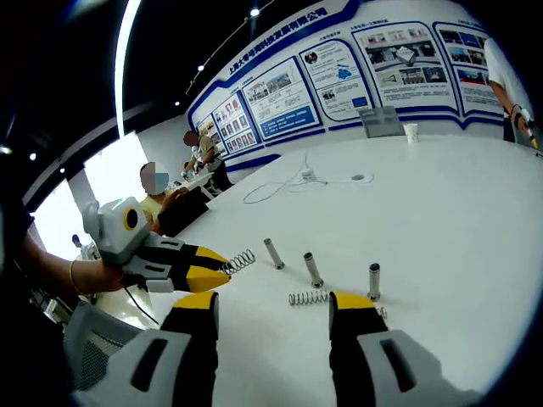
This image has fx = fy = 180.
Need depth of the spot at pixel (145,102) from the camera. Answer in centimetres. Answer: 269.4 centimetres
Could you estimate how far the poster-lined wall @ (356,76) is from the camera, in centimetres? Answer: 144.7 centimetres
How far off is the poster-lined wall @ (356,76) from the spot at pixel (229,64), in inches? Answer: 87.8 inches
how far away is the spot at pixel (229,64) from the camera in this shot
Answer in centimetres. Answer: 233.4 centimetres
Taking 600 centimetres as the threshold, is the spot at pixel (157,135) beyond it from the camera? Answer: no
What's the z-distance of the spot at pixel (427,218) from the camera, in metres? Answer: 0.231 metres
